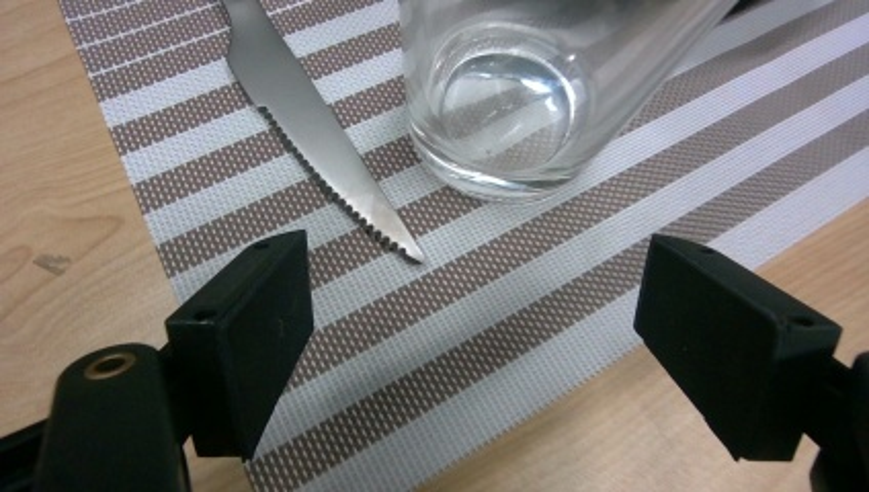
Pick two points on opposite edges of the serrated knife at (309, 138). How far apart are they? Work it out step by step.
True size ≈ 1.8 cm
Edges: (293, 150), (337, 121)
Size in the image = √((337 − 293)² + (150 − 121)²) = 53 px
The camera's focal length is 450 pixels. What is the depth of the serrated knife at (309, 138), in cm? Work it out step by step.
Distance from the camera = focal length × true size ÷ size in the image = 450 × 1.8 ÷ 53 = 15.3 cm
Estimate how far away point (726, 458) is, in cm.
12.3
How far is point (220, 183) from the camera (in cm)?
14.0
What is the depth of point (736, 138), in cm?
15.8
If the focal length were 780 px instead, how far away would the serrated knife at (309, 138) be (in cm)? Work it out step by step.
Distance from the camera = focal length × true size ÷ size in the image = 780 × 1.8 ÷ 53 = 26.5 cm
